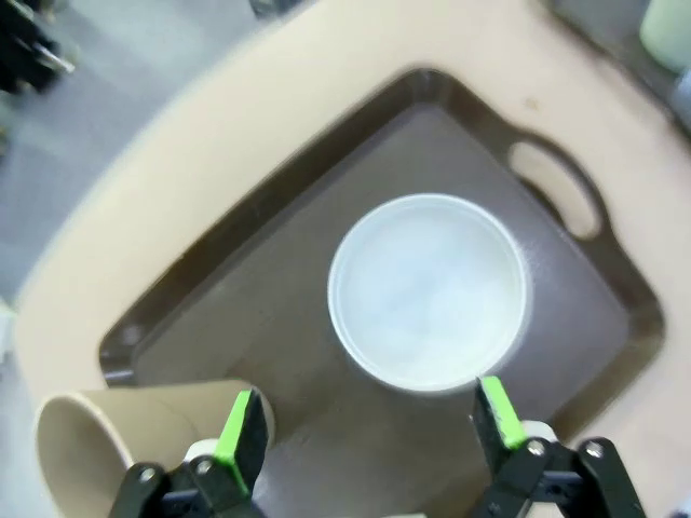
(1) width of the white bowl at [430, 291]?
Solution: 4.7 inches
